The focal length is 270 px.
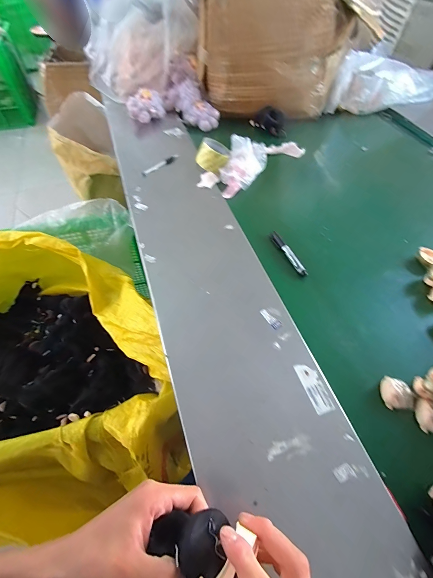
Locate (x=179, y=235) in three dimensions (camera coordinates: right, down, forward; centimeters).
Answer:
(-8.7, -12.5, 62.9)

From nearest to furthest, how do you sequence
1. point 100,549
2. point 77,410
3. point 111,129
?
1. point 100,549
2. point 77,410
3. point 111,129

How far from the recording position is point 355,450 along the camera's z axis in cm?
38.6

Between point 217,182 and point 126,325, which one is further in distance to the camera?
point 217,182

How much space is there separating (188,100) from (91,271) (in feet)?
2.190

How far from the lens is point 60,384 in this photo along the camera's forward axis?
614 millimetres

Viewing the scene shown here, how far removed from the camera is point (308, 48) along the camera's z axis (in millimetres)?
819

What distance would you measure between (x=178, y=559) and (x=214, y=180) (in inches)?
29.20

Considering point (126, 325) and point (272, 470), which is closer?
point (272, 470)

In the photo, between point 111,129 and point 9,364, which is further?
point 111,129

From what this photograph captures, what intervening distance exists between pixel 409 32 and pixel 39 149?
261.6 centimetres

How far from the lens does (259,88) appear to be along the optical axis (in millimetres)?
915

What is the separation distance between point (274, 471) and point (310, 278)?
0.371 m

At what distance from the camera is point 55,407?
60.2 cm

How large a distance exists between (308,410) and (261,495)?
13.2 cm

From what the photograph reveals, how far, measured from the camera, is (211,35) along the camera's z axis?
2.657ft

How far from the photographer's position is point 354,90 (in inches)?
40.28

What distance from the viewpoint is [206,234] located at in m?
0.628

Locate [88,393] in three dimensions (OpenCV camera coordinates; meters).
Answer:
(-0.286, 0.233, 0.604)

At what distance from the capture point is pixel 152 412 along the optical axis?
0.525 meters

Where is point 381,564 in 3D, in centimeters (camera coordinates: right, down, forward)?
(19.7, 32.8, 32.4)

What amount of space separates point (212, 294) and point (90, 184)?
0.810 meters

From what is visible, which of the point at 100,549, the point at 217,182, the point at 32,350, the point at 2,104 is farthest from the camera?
the point at 2,104
